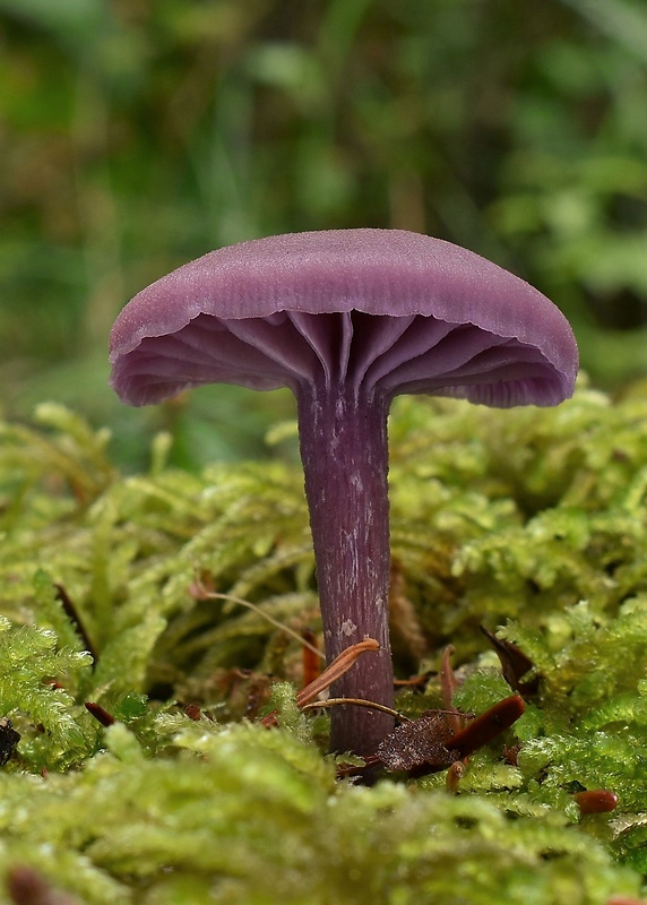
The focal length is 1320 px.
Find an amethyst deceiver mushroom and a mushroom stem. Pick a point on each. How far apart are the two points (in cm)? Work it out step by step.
Amethyst deceiver mushroom: at (346, 384), depth ≈ 12.7 cm
Mushroom stem: at (352, 546), depth ≈ 12.6 cm
Gap in the image plane ≈ 1.6 cm
Depth gap = 12.7 - 12.6 = 0.1 cm
Distance = √(gap in the image plane² + depth gap²) = √(1.6² + 0.1²) = 1.6 cm
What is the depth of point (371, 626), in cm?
12.6
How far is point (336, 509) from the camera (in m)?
0.126
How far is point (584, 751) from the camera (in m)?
0.116
